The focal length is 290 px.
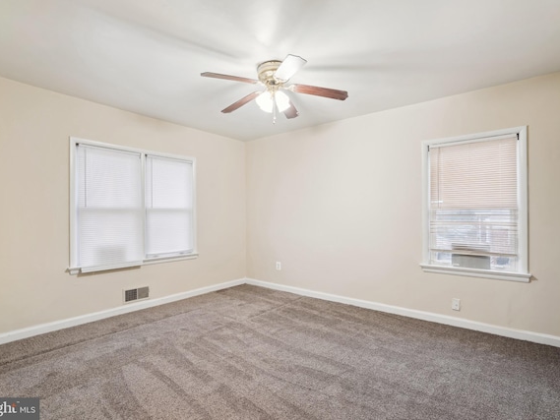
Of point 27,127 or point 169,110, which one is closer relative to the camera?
point 27,127

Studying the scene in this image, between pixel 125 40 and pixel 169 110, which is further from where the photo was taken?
pixel 169 110

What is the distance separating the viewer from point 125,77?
2790mm

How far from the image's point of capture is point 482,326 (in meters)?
3.01

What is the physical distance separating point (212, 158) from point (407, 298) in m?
3.53

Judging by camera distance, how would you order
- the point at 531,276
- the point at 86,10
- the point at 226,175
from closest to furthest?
the point at 86,10 < the point at 531,276 < the point at 226,175

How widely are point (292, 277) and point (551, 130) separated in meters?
3.58

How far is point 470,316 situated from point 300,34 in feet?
10.6

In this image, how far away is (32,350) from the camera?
8.96 feet

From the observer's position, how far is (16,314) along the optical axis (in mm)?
2961

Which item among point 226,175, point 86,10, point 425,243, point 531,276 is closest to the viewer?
point 86,10

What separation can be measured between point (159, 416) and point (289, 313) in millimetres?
2059

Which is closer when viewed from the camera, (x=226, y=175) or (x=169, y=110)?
(x=169, y=110)

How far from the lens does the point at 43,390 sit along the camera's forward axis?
2.13 metres

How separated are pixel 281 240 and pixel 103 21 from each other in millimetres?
3539

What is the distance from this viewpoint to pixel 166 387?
215 centimetres

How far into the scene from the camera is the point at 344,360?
8.18ft

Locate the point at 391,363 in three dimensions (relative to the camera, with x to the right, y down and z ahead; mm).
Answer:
(943, 1300, 2438)

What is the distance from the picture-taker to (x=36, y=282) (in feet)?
10.1

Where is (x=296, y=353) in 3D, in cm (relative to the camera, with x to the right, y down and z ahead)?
(15, 130, 263)

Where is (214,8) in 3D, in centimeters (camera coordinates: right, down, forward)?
(-42, -128, 186)

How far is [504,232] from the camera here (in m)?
2.95

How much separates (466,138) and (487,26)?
1354mm
